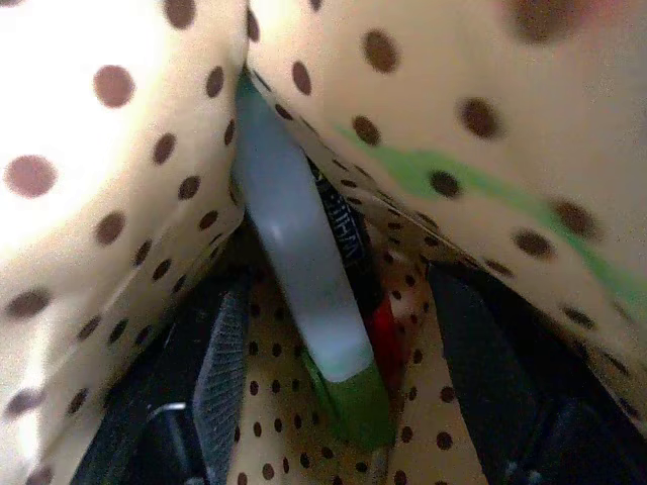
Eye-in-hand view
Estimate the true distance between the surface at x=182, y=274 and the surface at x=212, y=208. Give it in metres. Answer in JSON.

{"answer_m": 0.014}

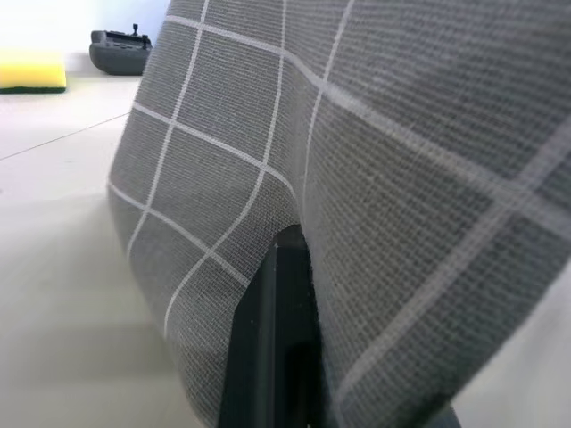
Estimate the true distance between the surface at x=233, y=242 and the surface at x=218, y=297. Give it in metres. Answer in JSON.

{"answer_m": 0.016}

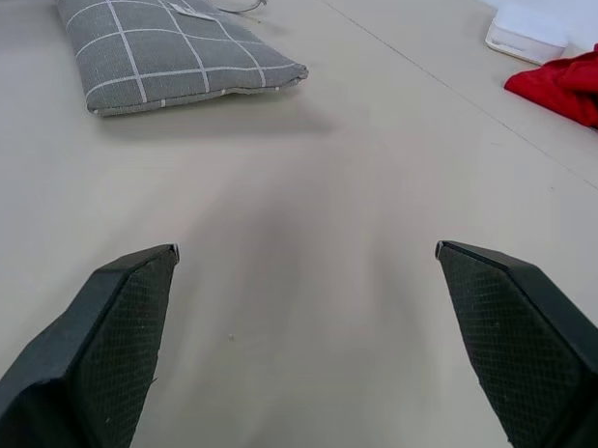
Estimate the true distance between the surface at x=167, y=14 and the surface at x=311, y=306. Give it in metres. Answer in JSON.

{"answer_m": 0.192}

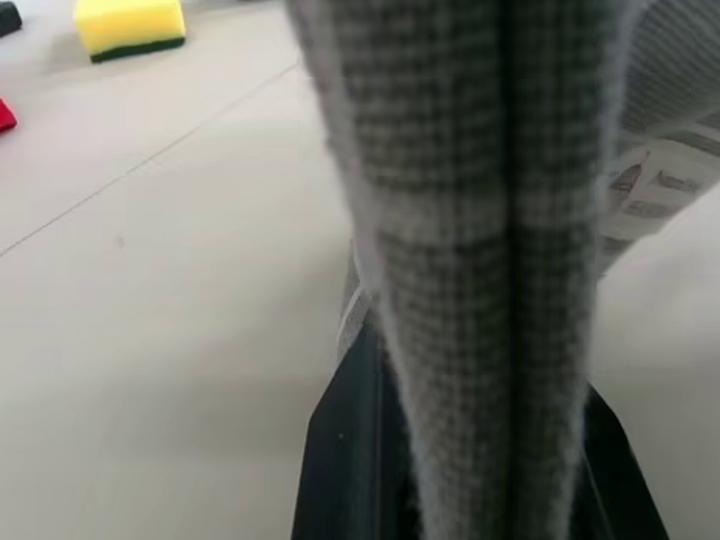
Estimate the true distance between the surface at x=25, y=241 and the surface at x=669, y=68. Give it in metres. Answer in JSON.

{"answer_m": 0.218}

